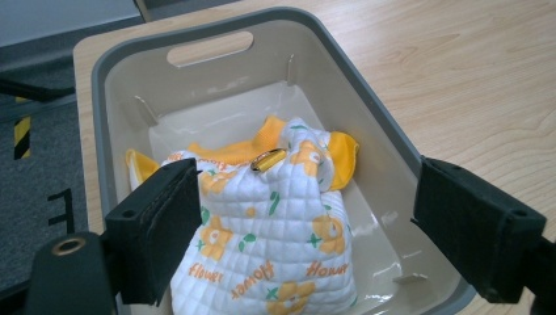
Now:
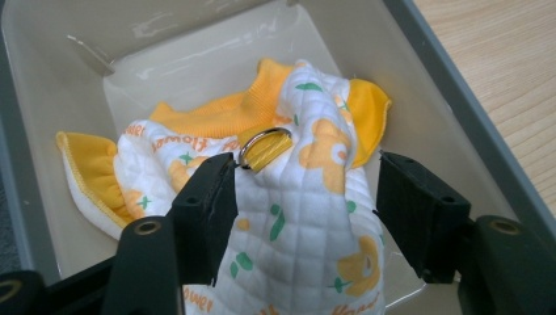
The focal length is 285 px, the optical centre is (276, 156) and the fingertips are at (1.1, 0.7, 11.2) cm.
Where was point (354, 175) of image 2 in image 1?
[333, 194]
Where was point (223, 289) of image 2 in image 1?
[232, 260]
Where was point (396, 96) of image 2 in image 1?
[364, 144]
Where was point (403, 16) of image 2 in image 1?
[358, 86]
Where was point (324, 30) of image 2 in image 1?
[313, 101]
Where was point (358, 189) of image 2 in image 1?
[334, 201]
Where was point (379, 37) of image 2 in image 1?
[347, 101]
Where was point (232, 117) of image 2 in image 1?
[245, 152]
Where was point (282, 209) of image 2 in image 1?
[278, 192]
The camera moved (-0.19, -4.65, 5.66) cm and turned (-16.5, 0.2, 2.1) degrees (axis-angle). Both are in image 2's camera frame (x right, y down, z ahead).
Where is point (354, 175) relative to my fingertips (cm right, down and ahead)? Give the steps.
In image 1: (333, 194)
Lens distortion: small
Without the rotation = (333, 194) rotated by (16.5, -0.2, -2.1) degrees = (332, 109)
Disparity in y = 109 − 175 = -66 px
Pixels from centre = 109 − 156 = -47 px
Depth = (focal length × move down − pixels from centre × move ahead) ÷ disparity = (285 × (-4.65) − (-47) × 5.66) ÷ (-66) = (-1325.25 − (-266.02)) ÷ (-66) = -1059.23 ÷ (-66) = 16.0 cm
Right of the camera = (x − centre x) × depth ÷ focal length = (354 − 276) × 16.0 ÷ 285 = 4.4 cm
Down from the camera = (y − centre y) × depth ÷ focal length = (175 − 156) × 16.0 ÷ 285 = 1.1 cm
From the fingertips = (right, down, depth) − fingertips = (4.4, 1.1, 16.0) − (1.1, 0.7, 11.2) = (3.3, 0.4, 4.8) cm
Is that point where the fingertips would close? no
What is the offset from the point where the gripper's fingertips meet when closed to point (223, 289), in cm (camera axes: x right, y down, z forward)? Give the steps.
In image 1: (232, 260)
Lens distortion: small
Without the rotation = (232, 260) rotated by (16.5, -0.2, -2.1) degrees = (236, 175)
Disparity in y = 175 − 289 = -114 px
Pixels from centre = 175 − 156 = 19 px
Depth = (focal length × move down − pixels from centre × move ahead) ÷ disparity = (285 × (-4.65) − 19 × 5.66) ÷ (-114) = (-1325.25 − 107.54) ÷ (-114) = -1432.79 ÷ (-114) = 12.6 cm
Right of the camera = (x − centre x) × depth ÷ focal length = (223 − 276) × 12.6 ÷ 285 = -2.3 cm
Down from the camera = (y − centre y) × depth ÷ focal length = (289 − 156) × 12.6 ÷ 285 = 5.9 cm
From the fingertips = (right, down, depth) − fingertips = (-2.3, 5.9, 12.6) − (1.1, 0.7, 11.2) = (-3.4, 5.2, 1.4) cm
Is that point where the fingertips would close? no
